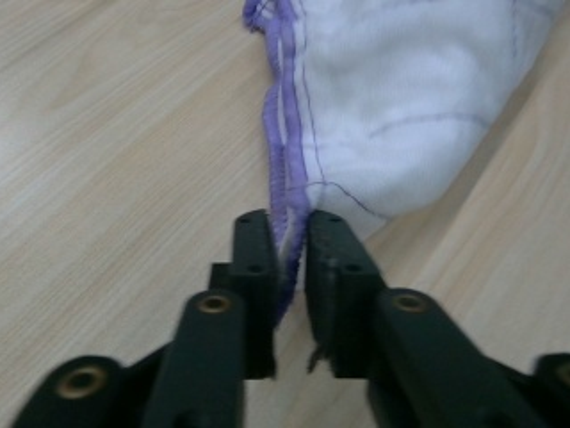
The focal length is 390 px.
distance the cloth located at (394,107) to pixel (431,150) (cm):
2.3
additional distance pixel (246,115) beyond the cloth located at (394,107) (cm):
4.4
camera distance pixel (521,259) minus pixel (374,309) (cm):
6.8
pixel (15,332) camera distance (cm):
12.9
distance from camera to pixel (565,107) (cm):
17.3
depth at pixel (431,150) (cm):
11.9
pixel (442,239) distance from viewpoint (cm):
14.3
true distance pixel (521,259) to pixel (374,309) (cm):
9.4
